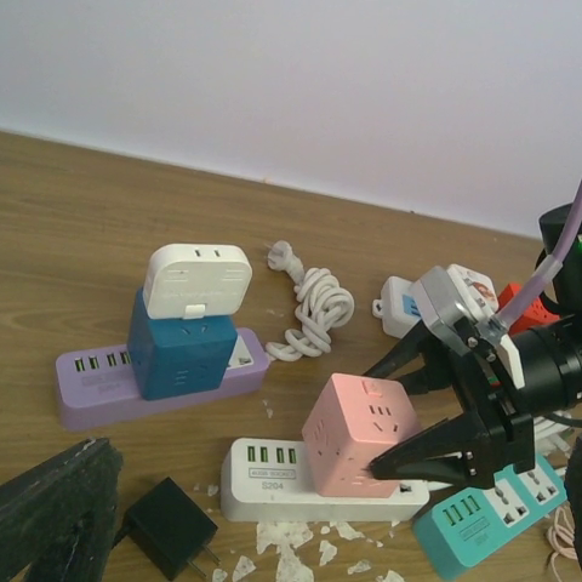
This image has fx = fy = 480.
Prompt: For the black charger plug located at (167, 526) to be deleted by the crop, which half of the frame should be trimmed off, right or left?
A) right B) left
Response: B)

Prompt: In which direction, right or left, would the black charger plug located at (167, 526) travel across the frame if it were taken away from the middle?
A) right B) left
Response: B)

Prompt: Camera's-eye view: which sideways move, right or left, would carry the gripper clear of the white power strip located at (264, 473)?
A) right B) left
Response: A)

Prompt: Rejecting the object shown higher in the frame, which of the black charger plug located at (167, 526) or the adapter located at (195, 281) would be chosen?
A) the black charger plug B) the adapter
Response: A)

